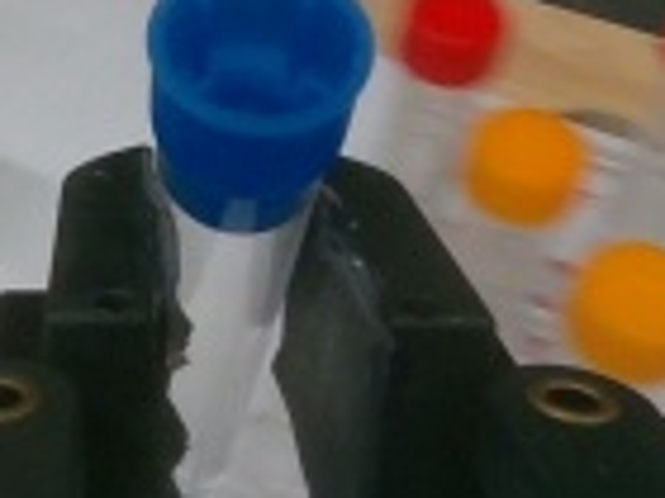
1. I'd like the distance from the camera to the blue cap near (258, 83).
Approximately 3 in.
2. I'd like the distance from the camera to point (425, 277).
Approximately 3 in.
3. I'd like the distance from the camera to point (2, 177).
Approximately 13 in.
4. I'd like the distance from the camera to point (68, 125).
Approximately 14 in.
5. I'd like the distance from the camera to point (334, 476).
Approximately 3 in.
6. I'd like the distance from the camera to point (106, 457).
Approximately 3 in.
